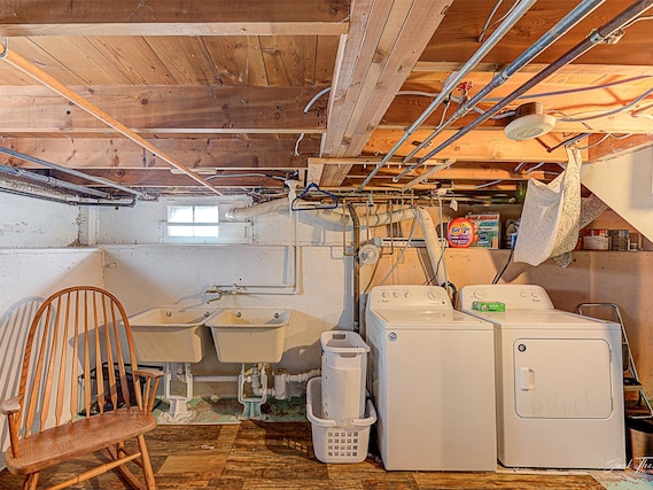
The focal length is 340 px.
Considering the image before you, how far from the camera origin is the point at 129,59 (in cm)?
119

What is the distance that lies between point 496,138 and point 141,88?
1850mm

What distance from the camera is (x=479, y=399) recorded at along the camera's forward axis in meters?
2.06

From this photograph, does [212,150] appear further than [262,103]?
Yes

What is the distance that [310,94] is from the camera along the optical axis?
1.42m

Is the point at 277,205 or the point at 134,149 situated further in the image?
the point at 277,205

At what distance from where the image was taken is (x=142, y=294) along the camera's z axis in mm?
2980

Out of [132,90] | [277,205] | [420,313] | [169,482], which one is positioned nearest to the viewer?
[132,90]

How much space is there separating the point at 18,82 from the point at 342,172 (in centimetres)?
165

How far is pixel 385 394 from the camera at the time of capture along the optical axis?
2.09m

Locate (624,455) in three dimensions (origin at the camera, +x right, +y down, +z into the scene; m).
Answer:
(1.80, 1.27, 2.09)

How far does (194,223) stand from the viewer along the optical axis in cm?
321

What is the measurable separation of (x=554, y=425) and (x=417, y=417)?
83 centimetres

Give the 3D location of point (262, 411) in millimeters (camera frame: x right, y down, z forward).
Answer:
(-525, 1354, 2724)

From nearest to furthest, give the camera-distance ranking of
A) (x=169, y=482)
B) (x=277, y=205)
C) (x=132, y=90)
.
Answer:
(x=132, y=90)
(x=169, y=482)
(x=277, y=205)

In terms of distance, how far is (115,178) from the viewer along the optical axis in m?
2.56

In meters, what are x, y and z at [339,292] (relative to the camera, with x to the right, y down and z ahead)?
(0.11, 0.42, 3.04)

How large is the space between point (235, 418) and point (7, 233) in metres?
2.26

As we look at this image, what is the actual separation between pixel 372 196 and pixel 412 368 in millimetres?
1474

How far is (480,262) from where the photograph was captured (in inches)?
119

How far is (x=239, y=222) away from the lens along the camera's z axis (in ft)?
10.4

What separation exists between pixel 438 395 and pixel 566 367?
0.78 m

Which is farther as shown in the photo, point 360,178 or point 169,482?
point 360,178
